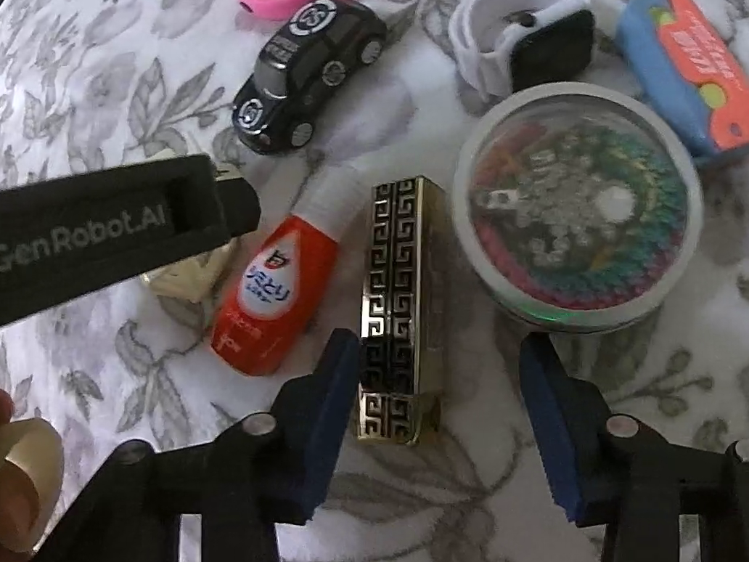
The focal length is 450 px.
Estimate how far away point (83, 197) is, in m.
0.057
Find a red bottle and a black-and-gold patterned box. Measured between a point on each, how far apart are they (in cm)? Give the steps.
Red bottle: at (275, 286), depth ≈ 13.0 cm
Black-and-gold patterned box: at (400, 279), depth ≈ 12.8 cm
Gap in the image plane ≈ 3.9 cm
Depth gap = 13.0 − 12.8 = 0.2 cm
Straight-line distance = √(gap in the image plane² + depth gap²) = √(3.9² + 0.2²) = 3.9 cm
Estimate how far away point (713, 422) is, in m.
0.114
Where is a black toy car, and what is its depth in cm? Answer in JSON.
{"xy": [311, 75], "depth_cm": 15.4}
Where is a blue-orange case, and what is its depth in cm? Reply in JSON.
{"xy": [696, 83], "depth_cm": 12.9}
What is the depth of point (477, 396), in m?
0.130
